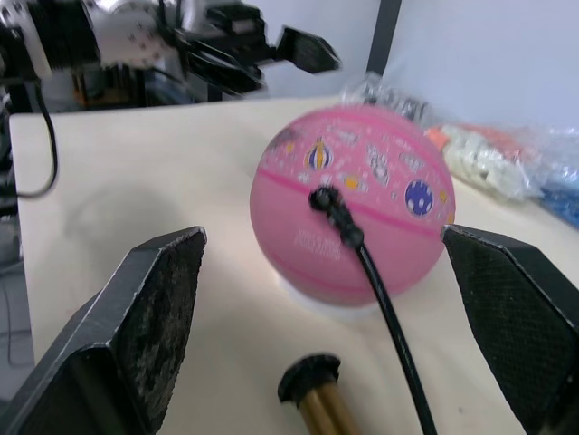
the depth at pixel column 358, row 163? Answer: 259 mm
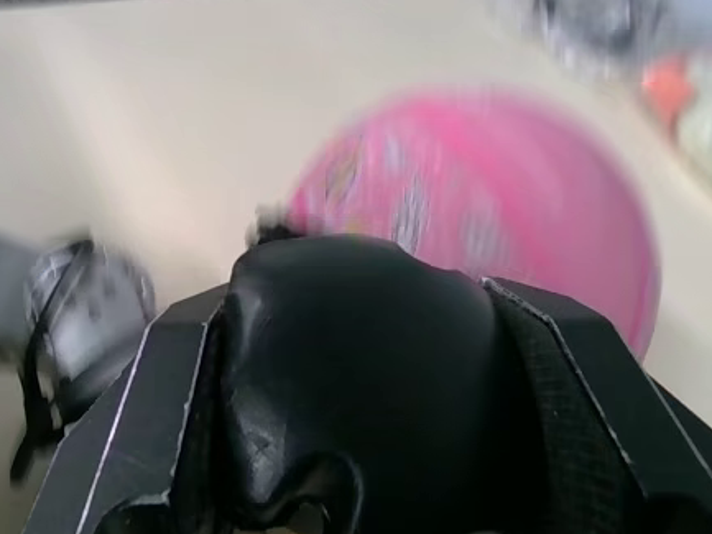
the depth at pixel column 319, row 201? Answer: 276 mm
